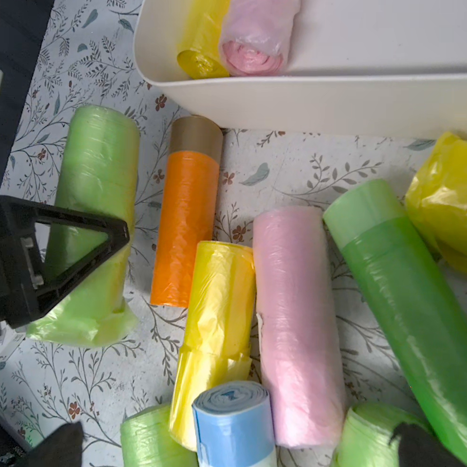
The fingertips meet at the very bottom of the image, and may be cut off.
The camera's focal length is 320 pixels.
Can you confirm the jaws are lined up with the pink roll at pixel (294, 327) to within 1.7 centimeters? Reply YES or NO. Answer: NO
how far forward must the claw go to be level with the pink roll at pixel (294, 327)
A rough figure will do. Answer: 3 inches
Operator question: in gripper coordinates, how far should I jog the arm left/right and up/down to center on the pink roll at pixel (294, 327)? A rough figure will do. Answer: right 1 inch, down 1 inch
